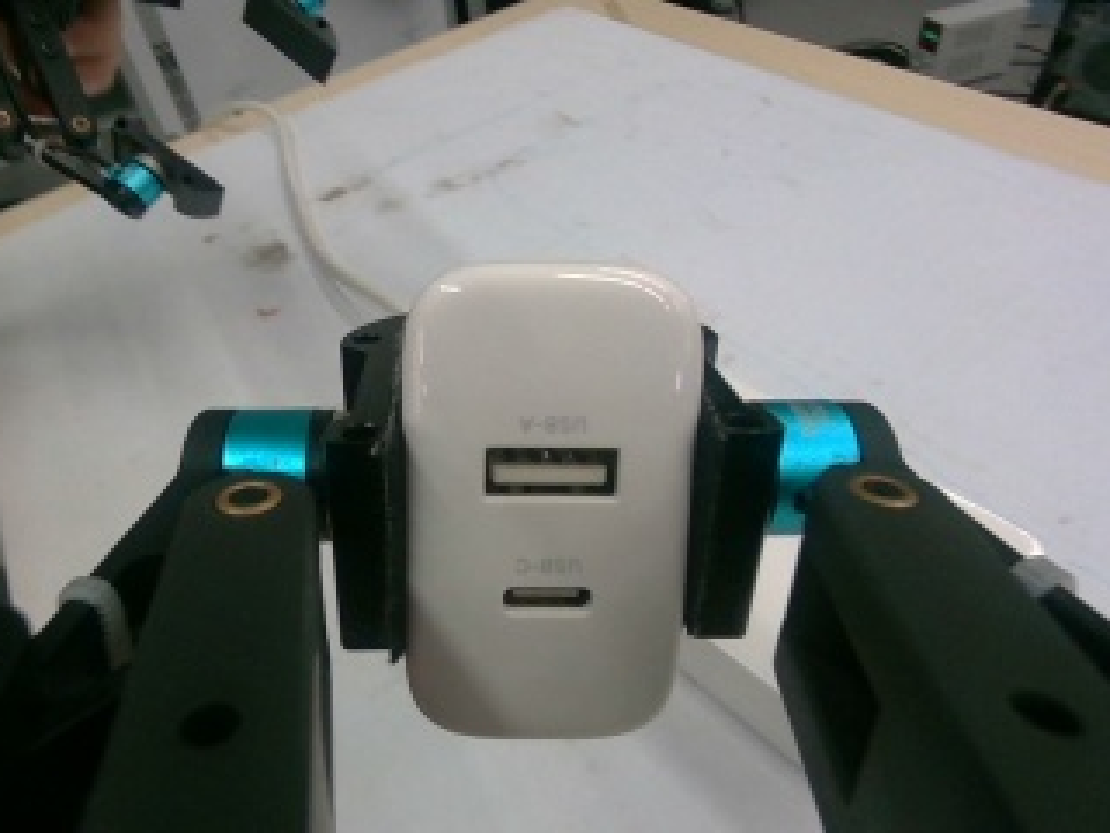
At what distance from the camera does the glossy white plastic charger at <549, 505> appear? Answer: 91 mm
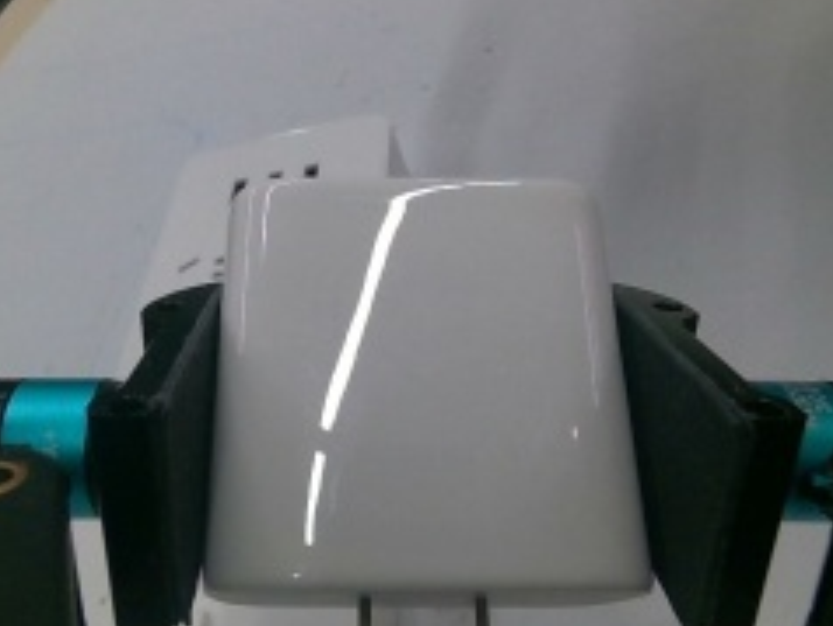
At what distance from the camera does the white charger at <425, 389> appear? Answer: 86 mm
